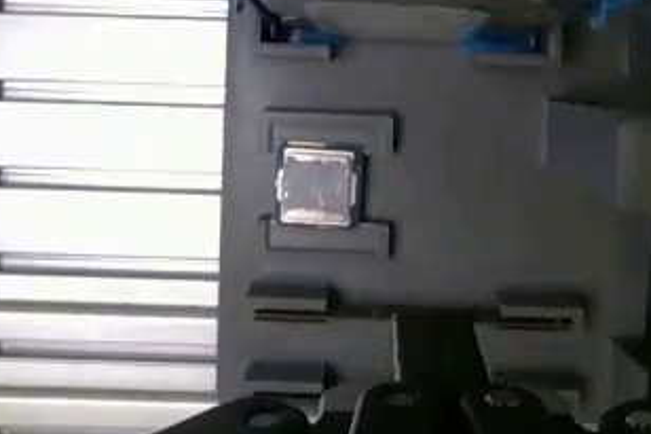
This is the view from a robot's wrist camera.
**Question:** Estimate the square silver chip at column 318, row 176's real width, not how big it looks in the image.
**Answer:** The square silver chip at column 318, row 176 is approximately 3.5 cm in width.

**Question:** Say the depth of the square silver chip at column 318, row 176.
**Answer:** The distance between the lens and the square silver chip at column 318, row 176 is 35.9 cm.

